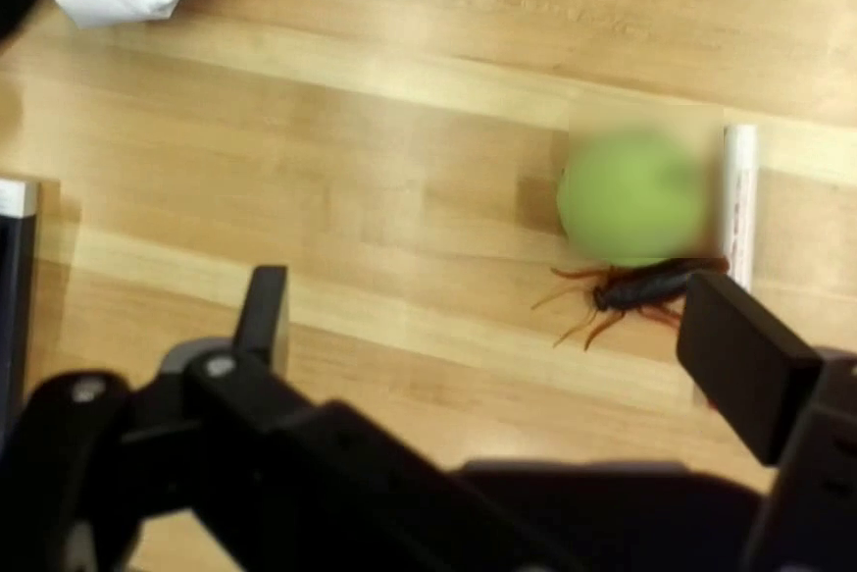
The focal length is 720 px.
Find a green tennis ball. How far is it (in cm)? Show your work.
Pixel: (633, 202)
Edge pixels: (557, 198), (706, 198)
Size in pixels = 706 - 557 = 149 px
Actual size ≈ 6.2 cm
Distance = focal length · actual size / size in pixels = 720 · 6.2 / 149 = 30.0 cm
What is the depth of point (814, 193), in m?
0.350
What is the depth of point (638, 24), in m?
0.357
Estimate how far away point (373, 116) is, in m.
0.387
